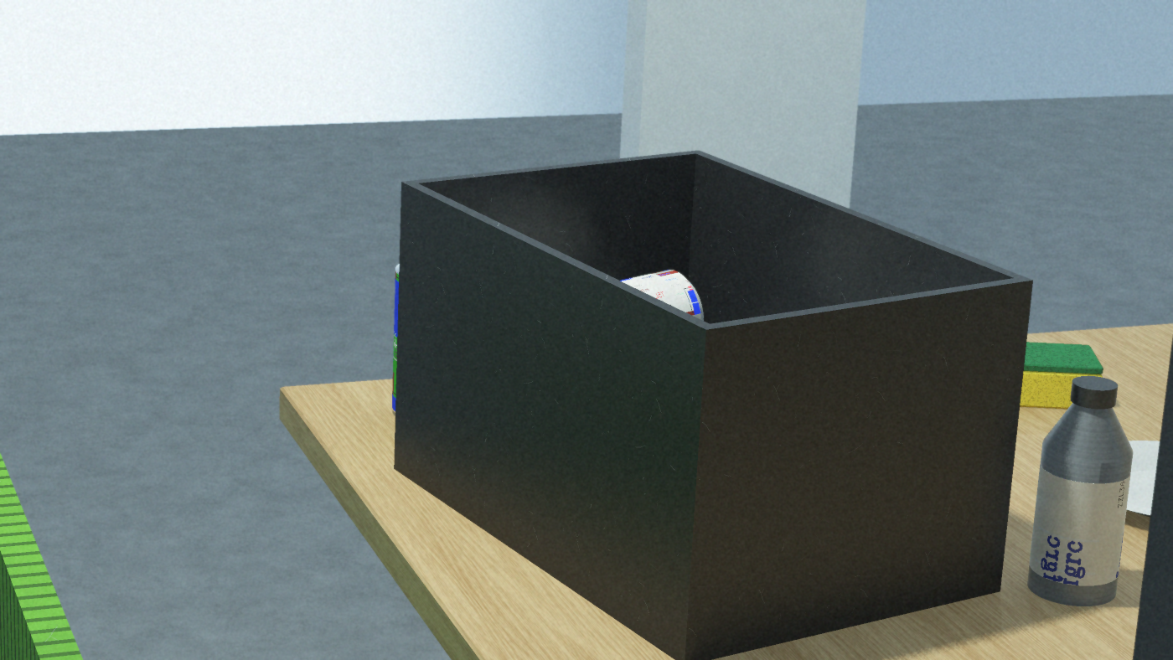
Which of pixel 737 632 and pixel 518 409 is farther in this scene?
pixel 518 409

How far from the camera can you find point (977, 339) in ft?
5.324

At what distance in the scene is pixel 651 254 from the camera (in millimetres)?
1930

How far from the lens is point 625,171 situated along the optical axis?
1895 millimetres

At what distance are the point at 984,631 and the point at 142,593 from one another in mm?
2205

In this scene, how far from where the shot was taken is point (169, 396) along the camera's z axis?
4.456 m

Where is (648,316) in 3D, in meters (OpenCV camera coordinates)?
(0.038, -0.009, 1.550)

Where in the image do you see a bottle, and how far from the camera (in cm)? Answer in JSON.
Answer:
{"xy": [1082, 500], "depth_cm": 166.1}

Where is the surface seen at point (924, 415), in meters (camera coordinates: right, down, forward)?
(0.217, 0.055, 1.616)

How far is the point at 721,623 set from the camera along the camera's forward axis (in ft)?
5.157

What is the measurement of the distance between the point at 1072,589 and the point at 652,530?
30.6 centimetres

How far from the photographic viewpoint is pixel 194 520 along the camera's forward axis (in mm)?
3913

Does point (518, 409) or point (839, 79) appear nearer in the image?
point (518, 409)

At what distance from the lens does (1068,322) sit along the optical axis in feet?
16.879

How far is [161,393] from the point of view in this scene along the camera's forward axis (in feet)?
14.667

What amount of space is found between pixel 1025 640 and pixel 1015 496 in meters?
0.262

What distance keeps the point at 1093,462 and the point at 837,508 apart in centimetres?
18.4
